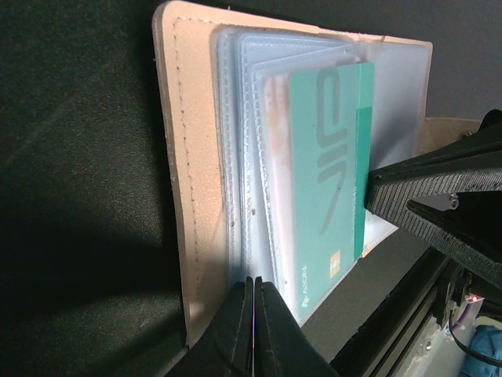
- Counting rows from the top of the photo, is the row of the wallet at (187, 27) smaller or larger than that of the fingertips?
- Smaller.
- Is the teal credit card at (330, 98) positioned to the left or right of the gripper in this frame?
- Right.
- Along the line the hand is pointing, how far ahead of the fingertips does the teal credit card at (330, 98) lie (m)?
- 0.033 metres.
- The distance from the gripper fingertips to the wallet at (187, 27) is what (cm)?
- 7.6 centimetres.
